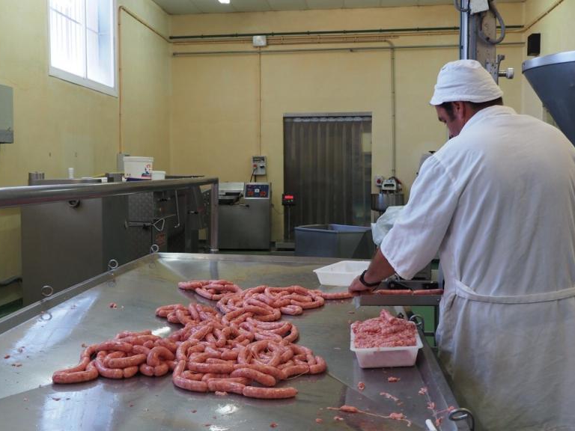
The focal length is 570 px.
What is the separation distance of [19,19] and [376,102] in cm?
478

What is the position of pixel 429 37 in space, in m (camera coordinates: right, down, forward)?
(1.92, -2.41, 7.81)

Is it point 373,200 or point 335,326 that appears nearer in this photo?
point 335,326

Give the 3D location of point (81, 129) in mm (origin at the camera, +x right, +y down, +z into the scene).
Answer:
(-2052, -860, 5695)

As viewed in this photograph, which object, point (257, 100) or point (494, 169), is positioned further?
point (257, 100)

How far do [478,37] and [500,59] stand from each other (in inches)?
8.1

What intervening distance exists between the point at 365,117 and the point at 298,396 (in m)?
7.00

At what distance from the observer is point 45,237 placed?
168 inches

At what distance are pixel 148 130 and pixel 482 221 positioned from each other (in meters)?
6.42

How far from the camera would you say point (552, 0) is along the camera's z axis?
21.7 ft

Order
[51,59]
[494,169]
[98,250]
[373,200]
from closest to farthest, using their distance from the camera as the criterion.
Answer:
1. [494,169]
2. [98,250]
3. [51,59]
4. [373,200]

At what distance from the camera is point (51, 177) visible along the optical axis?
17.1 ft

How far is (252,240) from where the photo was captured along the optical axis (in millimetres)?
7546

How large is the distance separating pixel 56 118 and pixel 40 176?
0.69 m

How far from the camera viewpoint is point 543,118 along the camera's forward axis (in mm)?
6919

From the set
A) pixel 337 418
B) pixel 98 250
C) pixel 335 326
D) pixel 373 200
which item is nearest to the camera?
pixel 337 418

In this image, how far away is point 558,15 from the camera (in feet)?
21.1

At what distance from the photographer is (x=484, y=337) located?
161 cm

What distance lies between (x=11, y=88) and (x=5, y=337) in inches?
128

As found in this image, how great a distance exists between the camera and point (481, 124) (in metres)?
1.68

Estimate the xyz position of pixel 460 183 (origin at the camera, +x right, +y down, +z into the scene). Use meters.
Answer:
(0.48, -0.09, 1.61)

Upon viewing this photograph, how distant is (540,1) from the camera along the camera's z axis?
707 centimetres

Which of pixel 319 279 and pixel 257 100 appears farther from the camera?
pixel 257 100
